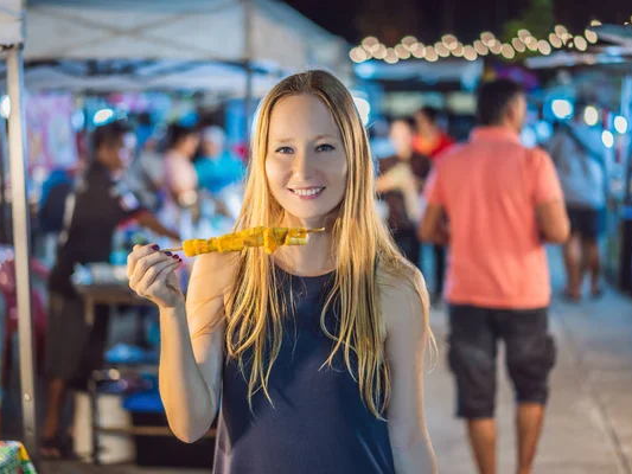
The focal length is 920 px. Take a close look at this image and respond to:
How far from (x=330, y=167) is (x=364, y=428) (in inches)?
25.1

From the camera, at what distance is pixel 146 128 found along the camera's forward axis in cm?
1669

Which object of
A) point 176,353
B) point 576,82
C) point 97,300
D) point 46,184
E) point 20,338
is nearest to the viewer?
point 176,353

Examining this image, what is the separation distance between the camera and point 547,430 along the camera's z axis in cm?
658

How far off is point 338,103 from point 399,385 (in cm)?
71

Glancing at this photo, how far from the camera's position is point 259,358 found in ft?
7.29

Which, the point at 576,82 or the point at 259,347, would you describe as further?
the point at 576,82

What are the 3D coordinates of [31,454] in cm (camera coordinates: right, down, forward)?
(-107, 82, 348)

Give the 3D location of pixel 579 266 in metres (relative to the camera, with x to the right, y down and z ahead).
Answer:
(3.33, 0.37, 11.72)

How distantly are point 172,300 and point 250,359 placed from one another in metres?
0.28

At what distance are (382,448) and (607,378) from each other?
620 cm

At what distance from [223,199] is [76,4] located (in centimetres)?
241

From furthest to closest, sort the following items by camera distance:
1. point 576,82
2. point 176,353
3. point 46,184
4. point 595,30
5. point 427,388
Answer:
1. point 576,82
2. point 46,184
3. point 427,388
4. point 595,30
5. point 176,353

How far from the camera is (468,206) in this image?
507cm

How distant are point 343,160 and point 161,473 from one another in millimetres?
4007

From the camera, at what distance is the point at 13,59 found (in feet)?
11.4

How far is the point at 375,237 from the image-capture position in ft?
7.72

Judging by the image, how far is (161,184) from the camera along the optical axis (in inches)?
398

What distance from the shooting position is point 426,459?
91.0 inches

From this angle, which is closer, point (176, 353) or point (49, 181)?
point (176, 353)

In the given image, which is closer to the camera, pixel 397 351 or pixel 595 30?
pixel 397 351

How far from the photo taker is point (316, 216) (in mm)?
2285

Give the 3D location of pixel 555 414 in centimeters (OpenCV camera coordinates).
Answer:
(181, 134, 699)
